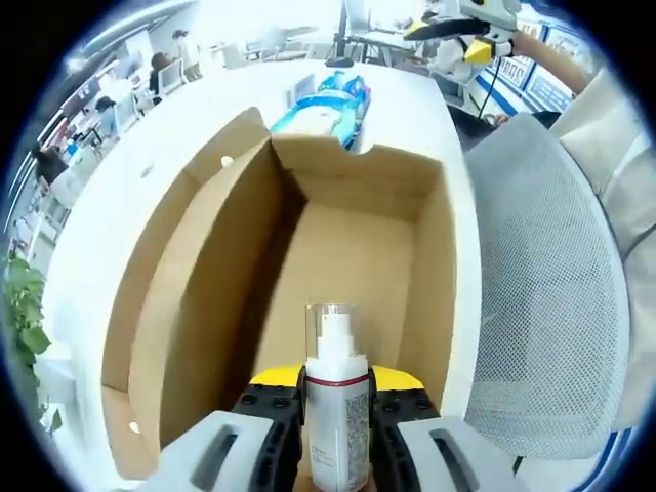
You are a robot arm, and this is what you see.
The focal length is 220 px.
<question>please estimate depth for the open brown cardboard shoe box located at <196, 308>
Round it.</question>
<answer>roughly 12 cm</answer>
<question>Estimate how far from the lens the spot at <323, 144> is. Round it.</question>
<answer>roughly 16 cm</answer>
<question>Which would the camera see as farther away: the spot at <343, 291> or the spot at <363, 382>?</question>
<answer>the spot at <343, 291></answer>
<question>Need depth of the white pump bottle located at <336, 411> from the camera. Round it.</question>
<answer>roughly 9 cm</answer>
